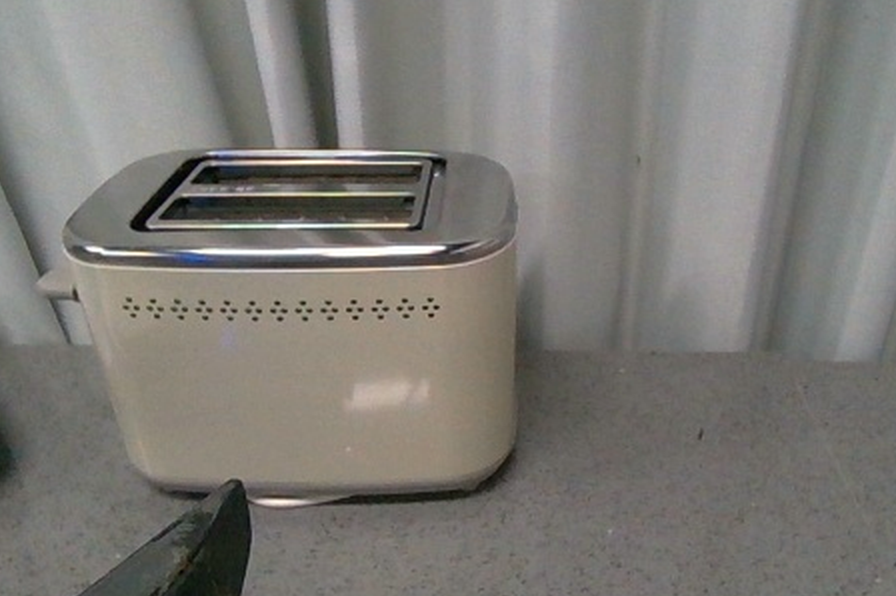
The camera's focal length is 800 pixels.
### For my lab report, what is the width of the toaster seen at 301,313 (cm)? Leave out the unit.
23.7

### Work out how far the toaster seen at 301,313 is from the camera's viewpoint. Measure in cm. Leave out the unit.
42.3

